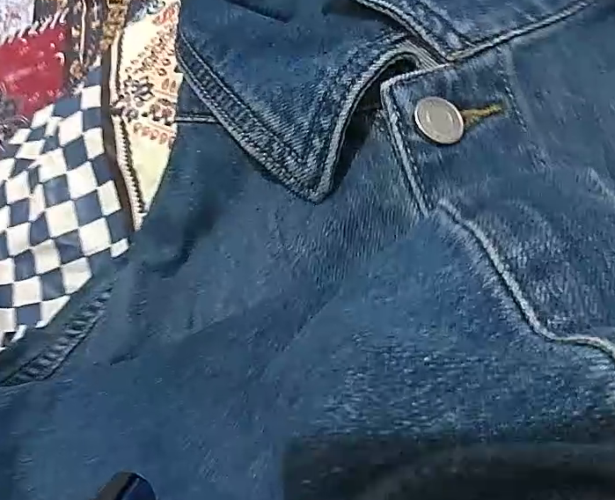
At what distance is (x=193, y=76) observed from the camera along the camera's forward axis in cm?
19.3

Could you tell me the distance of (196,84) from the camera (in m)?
0.19

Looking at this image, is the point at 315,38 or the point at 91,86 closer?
the point at 315,38

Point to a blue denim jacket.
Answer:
(549,287)

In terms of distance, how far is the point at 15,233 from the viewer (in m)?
0.26

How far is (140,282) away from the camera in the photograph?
0.20 m

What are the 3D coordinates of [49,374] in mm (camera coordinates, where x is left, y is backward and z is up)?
(115, -215, -51)

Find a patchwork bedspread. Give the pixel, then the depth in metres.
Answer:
(20, 235), 0.254 metres

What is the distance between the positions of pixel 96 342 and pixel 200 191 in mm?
75

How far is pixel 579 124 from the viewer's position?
0.15m

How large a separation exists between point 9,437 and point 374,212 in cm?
16.1

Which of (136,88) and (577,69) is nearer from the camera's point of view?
(577,69)

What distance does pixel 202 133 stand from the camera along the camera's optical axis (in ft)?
0.64

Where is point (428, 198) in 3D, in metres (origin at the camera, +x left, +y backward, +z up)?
(-0.035, -0.155, 0.015)

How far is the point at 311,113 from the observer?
16.5 cm

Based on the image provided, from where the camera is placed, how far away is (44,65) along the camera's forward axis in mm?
381

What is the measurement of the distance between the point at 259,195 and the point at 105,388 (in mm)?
92

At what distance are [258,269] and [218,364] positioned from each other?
33 millimetres

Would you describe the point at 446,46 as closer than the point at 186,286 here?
Yes
